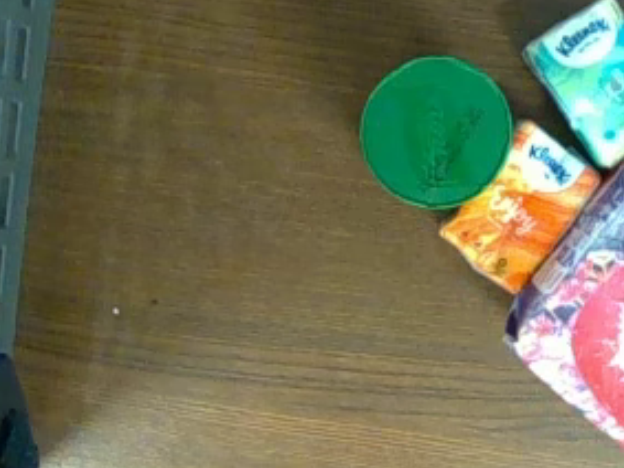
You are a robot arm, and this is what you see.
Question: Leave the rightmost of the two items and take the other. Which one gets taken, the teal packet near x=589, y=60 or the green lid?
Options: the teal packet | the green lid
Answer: the green lid

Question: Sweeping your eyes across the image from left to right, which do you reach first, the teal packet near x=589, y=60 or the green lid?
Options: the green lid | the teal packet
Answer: the green lid

